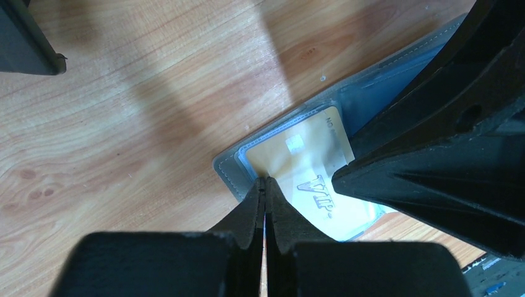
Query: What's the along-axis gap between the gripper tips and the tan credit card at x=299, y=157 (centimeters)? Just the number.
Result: 0.9
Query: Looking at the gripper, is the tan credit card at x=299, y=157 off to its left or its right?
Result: right
